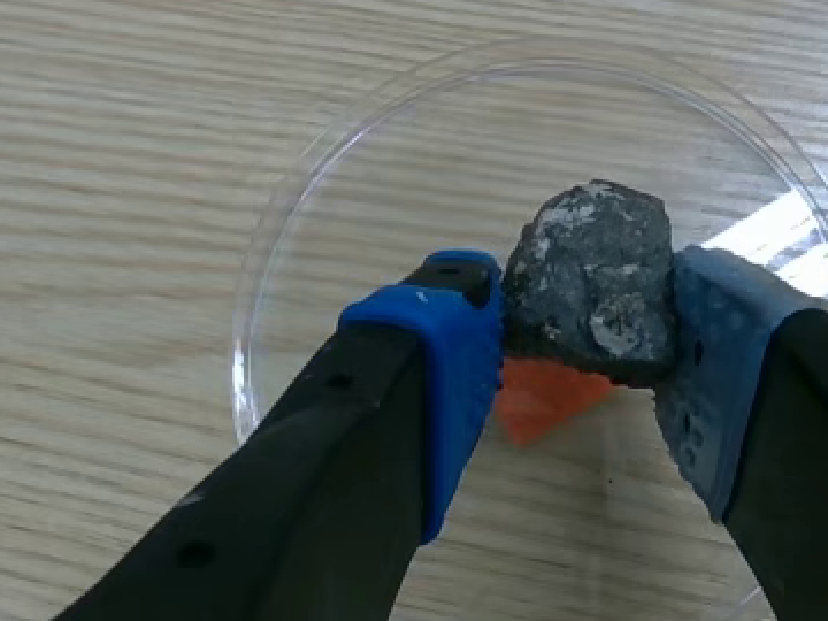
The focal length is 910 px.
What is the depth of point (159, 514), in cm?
13.4
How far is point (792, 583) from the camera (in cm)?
10.9
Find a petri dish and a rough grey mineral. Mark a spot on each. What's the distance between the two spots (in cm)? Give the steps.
Petri dish: at (578, 562), depth ≈ 13.2 cm
Rough grey mineral: at (589, 290), depth ≈ 13.3 cm
Gap across the image ≈ 4.0 cm
Depth gap = 13.3 - 13.2 = 0.1 cm
Total distance = √(gap across the image² + depth gap²) = √(4.0² + 0.1²) = 4.0 cm
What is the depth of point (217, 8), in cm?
15.3
